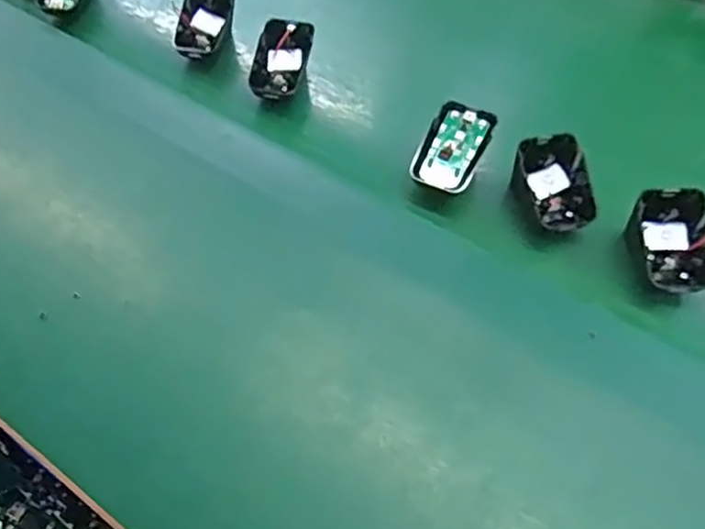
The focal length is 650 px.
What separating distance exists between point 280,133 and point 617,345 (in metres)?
0.309

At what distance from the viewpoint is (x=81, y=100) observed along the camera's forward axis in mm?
559

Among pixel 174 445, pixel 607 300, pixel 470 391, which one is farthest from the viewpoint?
pixel 607 300

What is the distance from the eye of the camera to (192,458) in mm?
375

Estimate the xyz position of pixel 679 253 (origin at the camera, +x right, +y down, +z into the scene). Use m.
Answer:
(0.210, -0.003, 0.469)

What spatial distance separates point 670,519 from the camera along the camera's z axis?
371 mm

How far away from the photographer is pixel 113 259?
454 mm

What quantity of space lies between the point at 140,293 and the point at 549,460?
283 mm

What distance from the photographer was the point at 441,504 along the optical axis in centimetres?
36.8

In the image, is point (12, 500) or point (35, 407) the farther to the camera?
point (12, 500)

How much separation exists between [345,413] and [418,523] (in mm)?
80

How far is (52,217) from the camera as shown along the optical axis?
475 mm

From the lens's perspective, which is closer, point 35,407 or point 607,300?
point 35,407

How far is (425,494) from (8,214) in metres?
0.371

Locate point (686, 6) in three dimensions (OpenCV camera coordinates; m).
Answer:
(0.316, -0.243, 0.730)

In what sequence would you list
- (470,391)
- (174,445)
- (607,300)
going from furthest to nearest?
(607,300) > (470,391) > (174,445)

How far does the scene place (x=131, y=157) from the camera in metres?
0.509

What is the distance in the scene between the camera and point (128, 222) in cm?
47.1

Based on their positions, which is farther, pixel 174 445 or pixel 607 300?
pixel 607 300

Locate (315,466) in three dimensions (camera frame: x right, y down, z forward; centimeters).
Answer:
(-2.2, 12.2, 37.9)

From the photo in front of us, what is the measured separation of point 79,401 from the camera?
388 millimetres

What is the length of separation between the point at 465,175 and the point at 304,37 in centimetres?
19.1

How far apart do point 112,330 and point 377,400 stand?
18.4 cm
